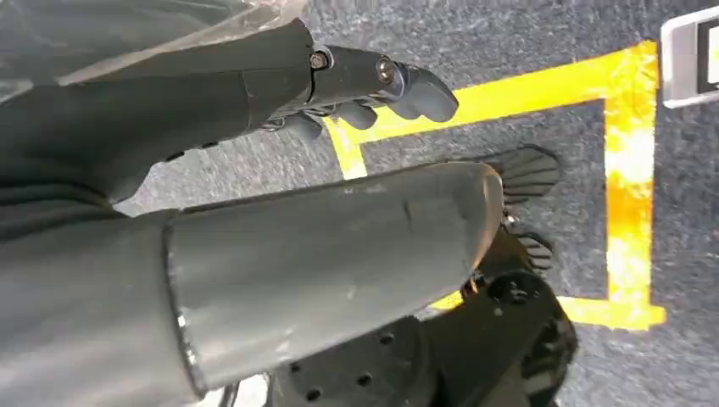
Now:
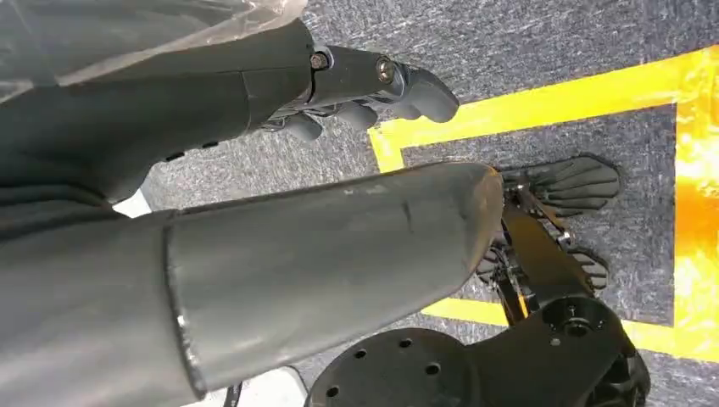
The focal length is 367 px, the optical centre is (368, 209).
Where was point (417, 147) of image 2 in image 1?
[375, 142]
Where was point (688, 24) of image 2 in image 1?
[612, 27]
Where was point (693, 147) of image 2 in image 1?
[619, 137]
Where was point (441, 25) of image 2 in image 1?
[394, 23]
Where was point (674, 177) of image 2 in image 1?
[604, 165]
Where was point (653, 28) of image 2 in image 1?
[582, 30]
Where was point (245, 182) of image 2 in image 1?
[205, 180]
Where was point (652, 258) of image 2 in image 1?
[589, 239]
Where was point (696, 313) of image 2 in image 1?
[626, 287]
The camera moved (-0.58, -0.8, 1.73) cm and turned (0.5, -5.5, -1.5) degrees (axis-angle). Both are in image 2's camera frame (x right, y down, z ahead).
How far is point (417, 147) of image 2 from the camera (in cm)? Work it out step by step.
Match in image 1: (375, 142)
Lens distortion: small
Without the rotation = (375, 142) rotated by (-0.5, 5.5, 1.5) degrees = (412, 146)
Parallax in x = 412 - 417 = -5 px, too small to triangulate
Depth by eye ≈ 61.0 cm
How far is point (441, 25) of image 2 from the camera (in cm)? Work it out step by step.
Match in image 1: (394, 23)
Lens distortion: small
Without the rotation = (394, 23) rotated by (-0.5, 5.5, 1.5) degrees = (434, 26)
Parallax in x = 434 - 441 = -7 px, too small to triangulate
Depth by eye ≈ 50.6 cm
